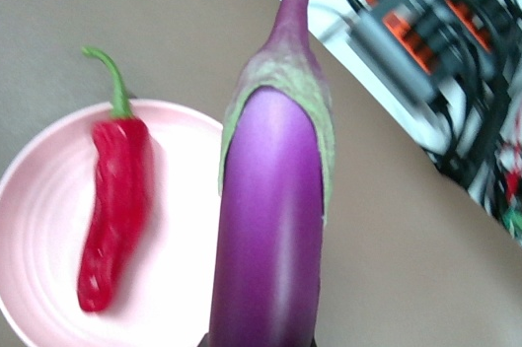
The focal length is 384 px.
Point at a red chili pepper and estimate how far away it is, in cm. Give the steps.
Position in the image: (113, 215)
Edges: (113, 299), (117, 69)
Size in pixels = √((117 − 113)² + (299 − 69)²) = 230 px
Real size ≈ 15.9 cm
Depth = focal length × real size ÷ size in pixels = 384 × 15.9 ÷ 230 = 26.5 cm
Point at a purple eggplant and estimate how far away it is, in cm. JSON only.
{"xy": [271, 281], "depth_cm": 11.6}
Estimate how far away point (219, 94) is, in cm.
31.2
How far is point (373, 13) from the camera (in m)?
0.326
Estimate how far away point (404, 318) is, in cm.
32.9
